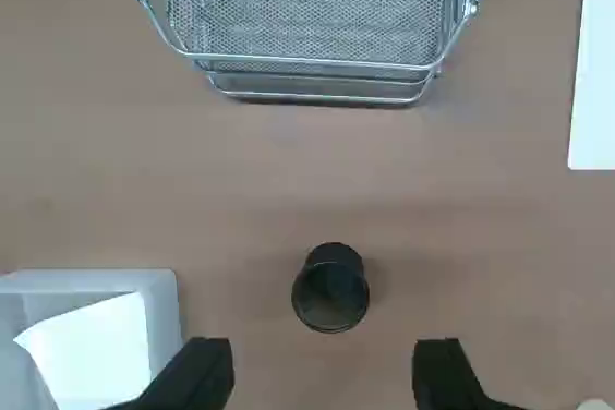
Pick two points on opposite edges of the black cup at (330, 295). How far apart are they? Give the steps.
True span ≈ 11.8 cm
Edge pixels: (330, 242), (330, 333)
Span in the image = 333 − 242 = 91 px
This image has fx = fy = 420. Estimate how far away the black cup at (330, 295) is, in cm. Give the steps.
Depth = focal length × true span / span in the image = 420 × 11.8 / 91 = 54.5 cm
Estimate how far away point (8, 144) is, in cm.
54.8
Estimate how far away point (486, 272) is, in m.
0.582
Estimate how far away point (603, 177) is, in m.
0.556
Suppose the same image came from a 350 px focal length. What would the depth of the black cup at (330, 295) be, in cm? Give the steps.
Depth = focal length × true span / span in the image = 350 × 11.8 / 91 = 45.4 cm
